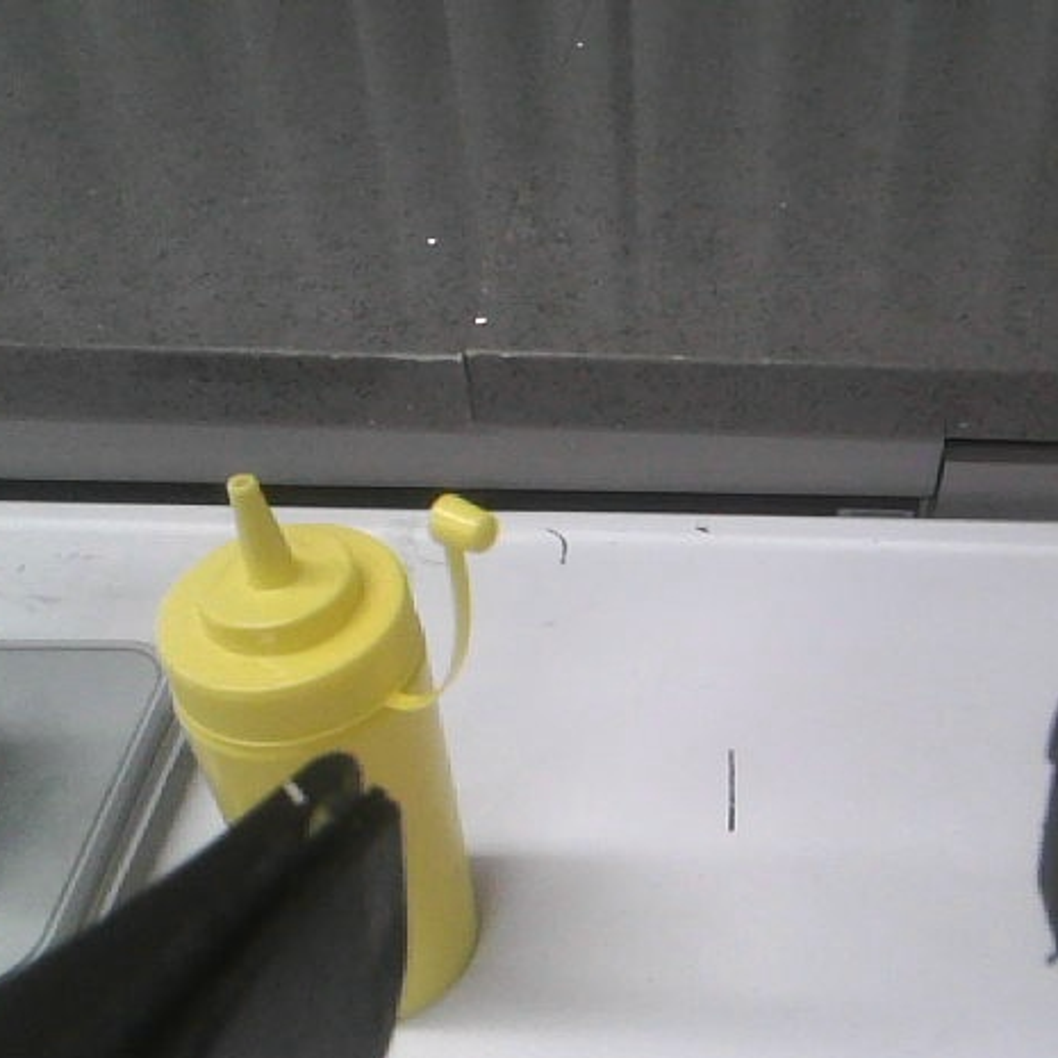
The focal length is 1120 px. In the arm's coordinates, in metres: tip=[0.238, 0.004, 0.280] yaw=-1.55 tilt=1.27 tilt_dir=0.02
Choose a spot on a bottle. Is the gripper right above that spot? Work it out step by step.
Bottle: at (292, 642)
Going straight down, the gripper lands: below the picture
Offset right in the picture ≈ -0.100 m
Offset up in the picture ≈ 0.118 m
Picture right, in the arm's axes = (cos(yaw), sin(yaw)) = (cos(-1.55), sin(-1.55)) = (0.021, -1.000)
Picture up, in the arm's axes = (-sin(yaw), cos(yaw)) = (1.000, 0.021)
Move = offset right · picture right + offset up · picture up = -0.100 · (0.021, -1.000) + 0.118 · (1.000, 0.021) = (0.116, 0.102) m
Goal = tip + move = (0.238, 0.004) + (0.116, 0.102) = (0.354, 0.106) m
Distance to move = √(0.116² + 0.102²) = 0.154 m
Lined up (within 0.02 m)? 0.154 ≥ 0.02, so no
